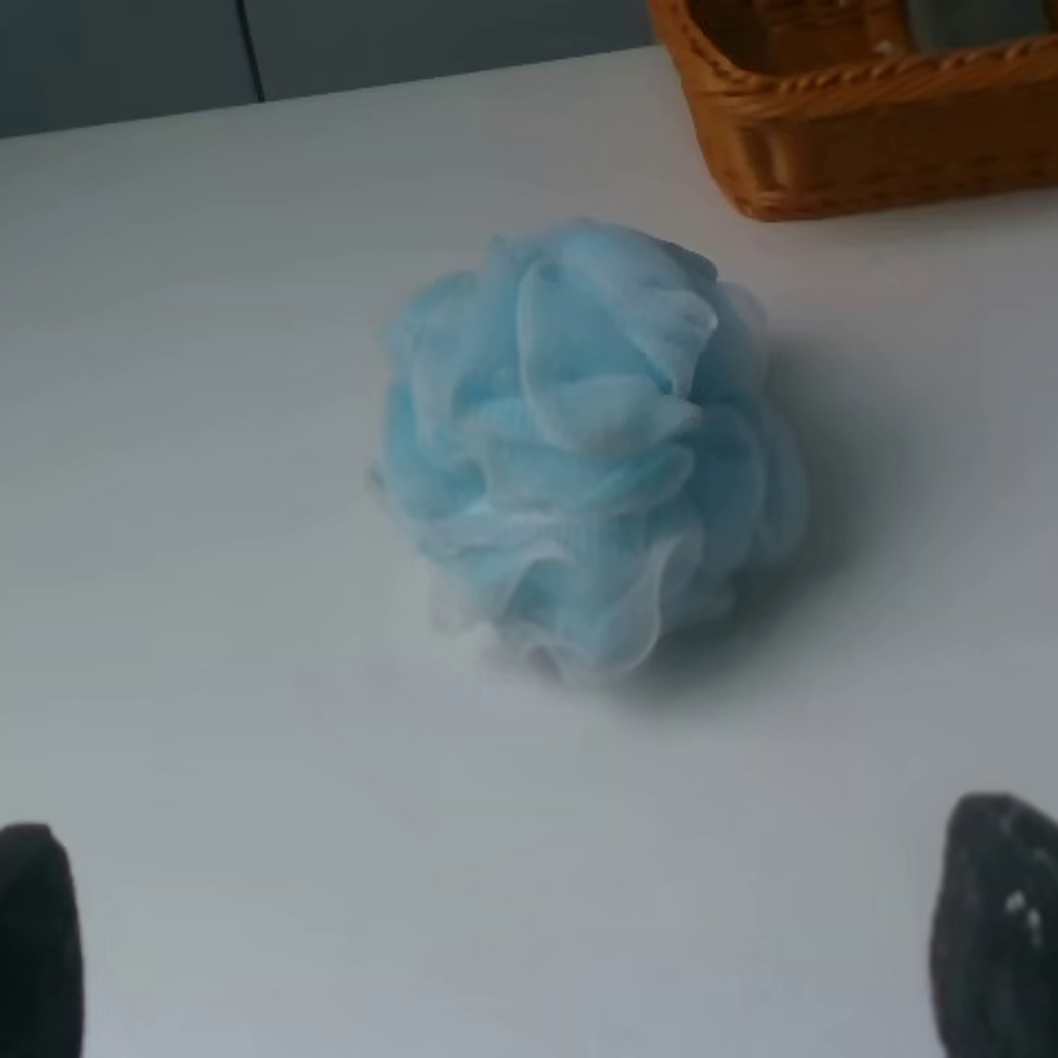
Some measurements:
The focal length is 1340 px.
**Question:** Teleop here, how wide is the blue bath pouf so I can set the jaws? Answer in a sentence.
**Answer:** Side to side, the width of the blue bath pouf is about 12.8cm.

